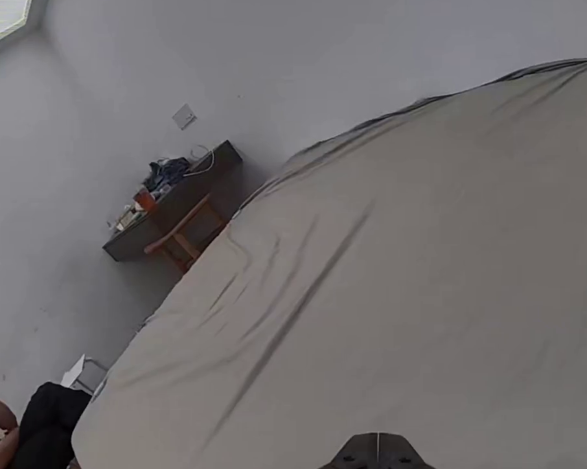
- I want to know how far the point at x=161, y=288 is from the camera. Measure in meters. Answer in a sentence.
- Relative to the camera, the point at x=161, y=288 sits at a depth of 2.42m.
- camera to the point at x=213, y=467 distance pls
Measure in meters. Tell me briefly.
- The camera depth at the point at x=213, y=467 is 0.47m.
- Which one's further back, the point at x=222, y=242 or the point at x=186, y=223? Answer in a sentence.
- Of the point at x=222, y=242 and the point at x=186, y=223, the one farther from the camera is the point at x=186, y=223.
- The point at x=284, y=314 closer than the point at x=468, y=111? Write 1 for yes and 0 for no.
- 1
